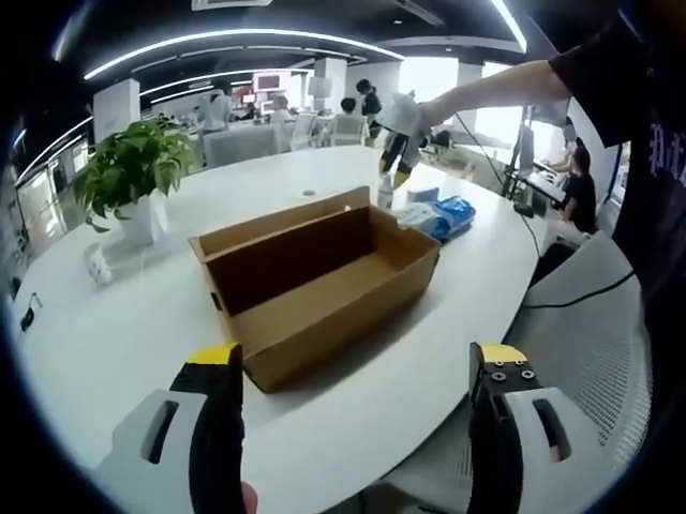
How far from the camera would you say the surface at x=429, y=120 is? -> about 0.36 m
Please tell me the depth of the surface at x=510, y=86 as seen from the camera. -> about 0.23 m
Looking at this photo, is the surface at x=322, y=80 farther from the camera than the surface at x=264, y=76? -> yes
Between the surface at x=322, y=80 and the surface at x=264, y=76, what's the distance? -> about 1.11 m
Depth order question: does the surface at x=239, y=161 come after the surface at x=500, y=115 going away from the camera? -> no
